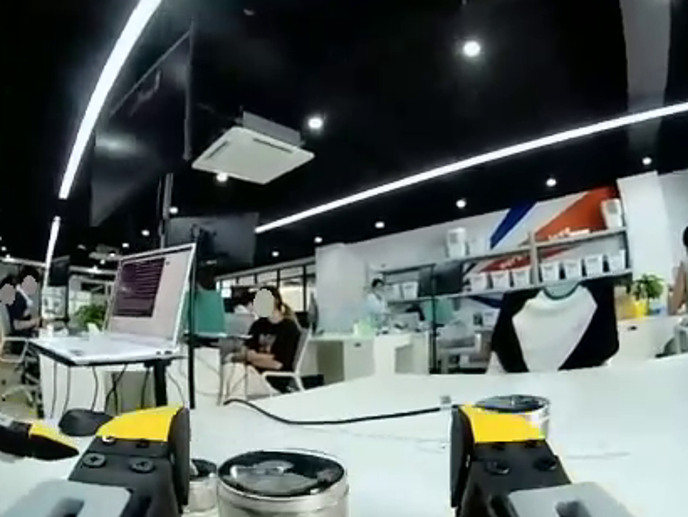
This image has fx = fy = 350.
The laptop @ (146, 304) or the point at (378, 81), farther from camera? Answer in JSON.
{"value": "point at (378, 81)"}
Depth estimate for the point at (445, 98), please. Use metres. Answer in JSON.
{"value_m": 3.097}
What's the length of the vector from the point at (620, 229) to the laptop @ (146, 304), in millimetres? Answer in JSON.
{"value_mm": 4935}
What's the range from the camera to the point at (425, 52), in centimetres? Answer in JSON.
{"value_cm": 252.1}
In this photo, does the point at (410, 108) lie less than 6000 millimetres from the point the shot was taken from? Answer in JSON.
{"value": true}
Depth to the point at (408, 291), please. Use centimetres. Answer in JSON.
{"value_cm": 542.6}
